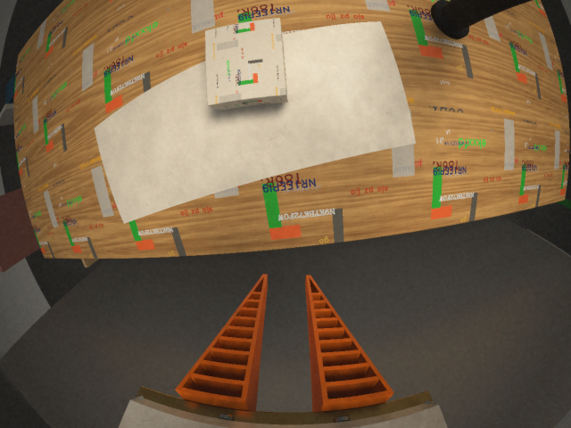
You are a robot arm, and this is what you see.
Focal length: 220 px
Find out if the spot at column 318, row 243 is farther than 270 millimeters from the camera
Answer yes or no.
yes
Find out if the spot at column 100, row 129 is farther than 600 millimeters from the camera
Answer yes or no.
no
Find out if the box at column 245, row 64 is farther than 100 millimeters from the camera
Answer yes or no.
yes
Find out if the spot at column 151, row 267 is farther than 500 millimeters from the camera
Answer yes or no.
yes
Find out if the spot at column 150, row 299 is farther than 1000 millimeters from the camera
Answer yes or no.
no
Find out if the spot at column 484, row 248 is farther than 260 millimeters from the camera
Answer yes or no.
yes
